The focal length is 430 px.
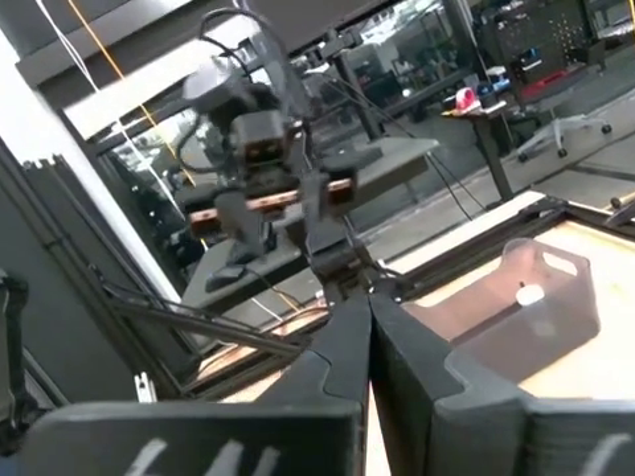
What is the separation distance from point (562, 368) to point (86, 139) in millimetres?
3759

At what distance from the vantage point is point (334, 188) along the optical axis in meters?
0.474

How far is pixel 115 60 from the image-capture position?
3.260m

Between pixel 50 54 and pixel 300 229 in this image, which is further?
pixel 50 54

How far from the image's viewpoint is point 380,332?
8.4 centimetres

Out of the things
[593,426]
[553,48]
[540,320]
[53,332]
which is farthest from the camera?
[53,332]

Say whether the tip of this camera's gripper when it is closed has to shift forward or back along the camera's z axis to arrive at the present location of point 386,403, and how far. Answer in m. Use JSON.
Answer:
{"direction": "back", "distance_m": 0.026}

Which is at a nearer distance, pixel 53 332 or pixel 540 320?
pixel 540 320

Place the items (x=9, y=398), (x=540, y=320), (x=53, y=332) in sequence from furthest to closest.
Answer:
(x=53, y=332) → (x=9, y=398) → (x=540, y=320)

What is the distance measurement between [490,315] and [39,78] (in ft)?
12.265

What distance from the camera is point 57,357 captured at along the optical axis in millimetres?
2574

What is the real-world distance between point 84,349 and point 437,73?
10.410 ft

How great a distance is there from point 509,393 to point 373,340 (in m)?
0.032

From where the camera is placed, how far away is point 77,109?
132.24 inches

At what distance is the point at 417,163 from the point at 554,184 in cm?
225.3

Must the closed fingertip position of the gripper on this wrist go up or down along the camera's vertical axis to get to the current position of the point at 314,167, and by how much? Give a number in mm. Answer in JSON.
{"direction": "up", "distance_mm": 94}

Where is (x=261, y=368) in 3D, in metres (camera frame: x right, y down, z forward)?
(-0.092, 0.215, 0.711)

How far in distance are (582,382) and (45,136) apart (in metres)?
3.705

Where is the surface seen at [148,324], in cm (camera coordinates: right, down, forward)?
(-26.6, 13.7, 68.4)

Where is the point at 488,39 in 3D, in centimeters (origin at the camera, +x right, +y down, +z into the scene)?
(86.0, -100.0, 210.6)

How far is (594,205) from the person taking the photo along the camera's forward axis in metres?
2.324

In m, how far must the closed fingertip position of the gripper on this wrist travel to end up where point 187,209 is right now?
0.356

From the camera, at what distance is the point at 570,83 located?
209.5 cm

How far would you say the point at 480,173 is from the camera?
348.4 cm

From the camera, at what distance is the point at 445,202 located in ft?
11.172

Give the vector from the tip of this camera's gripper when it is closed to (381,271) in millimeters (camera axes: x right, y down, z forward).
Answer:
(99, 41, 641)

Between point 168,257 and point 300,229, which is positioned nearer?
point 300,229
